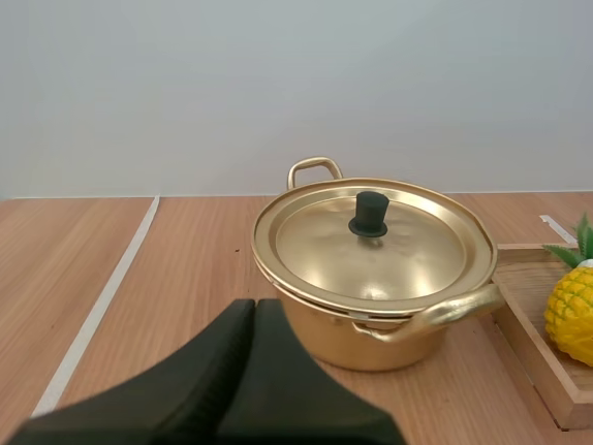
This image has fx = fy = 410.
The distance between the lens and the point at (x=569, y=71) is 42.9 cm.
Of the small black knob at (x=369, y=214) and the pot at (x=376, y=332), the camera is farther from the small black knob.
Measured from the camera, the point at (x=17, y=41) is 40.1 cm away.
